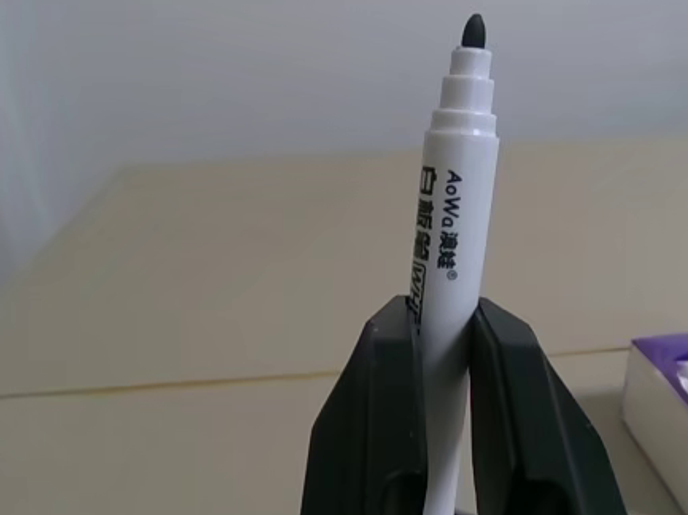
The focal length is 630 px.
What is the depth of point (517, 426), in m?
0.090
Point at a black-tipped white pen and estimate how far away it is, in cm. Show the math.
Pixel: (450, 286)
Opposite edges: (410, 293), (476, 300)
Size in the image = √((476 − 410)² + (300 − 293)²) = 66 px
Actual size ≈ 1.3 cm
Depth = focal length × actual size ÷ size in the image = 630 × 1.3 ÷ 66 = 12.4 cm
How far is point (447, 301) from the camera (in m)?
0.118
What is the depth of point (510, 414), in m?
0.093
